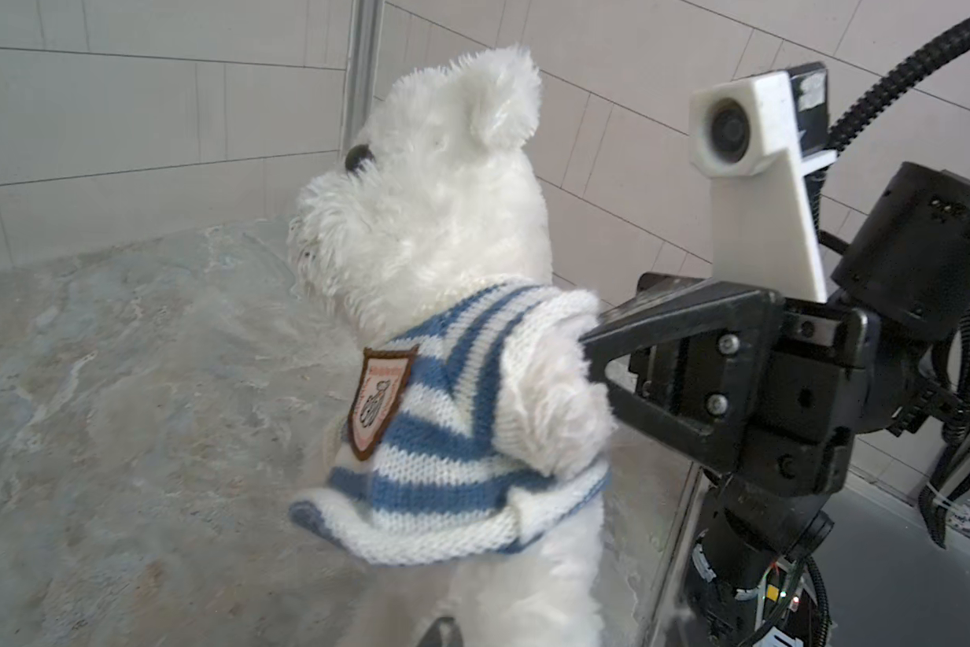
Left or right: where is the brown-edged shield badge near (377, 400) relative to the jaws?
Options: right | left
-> left
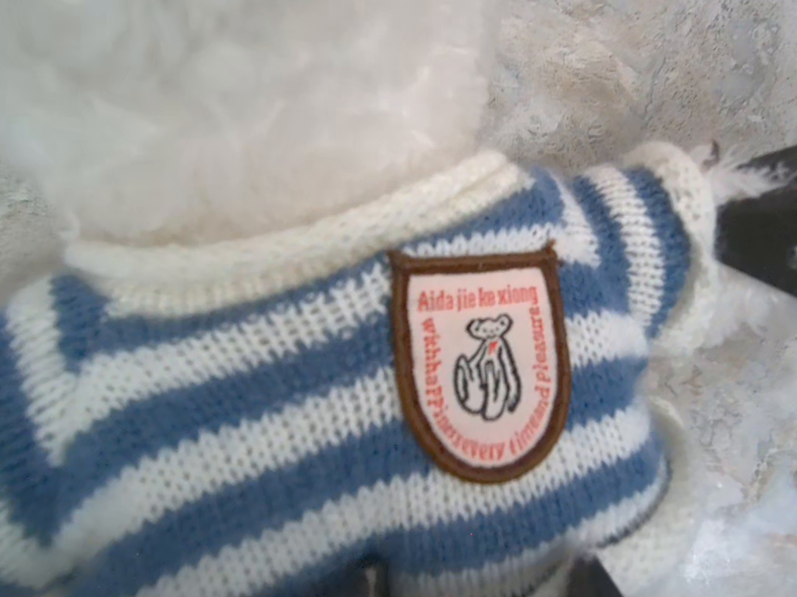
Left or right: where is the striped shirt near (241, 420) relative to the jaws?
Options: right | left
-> left
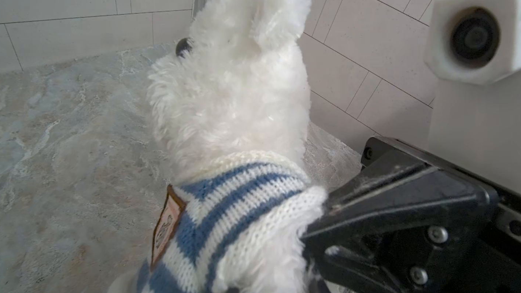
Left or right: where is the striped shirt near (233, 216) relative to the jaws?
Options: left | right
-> left
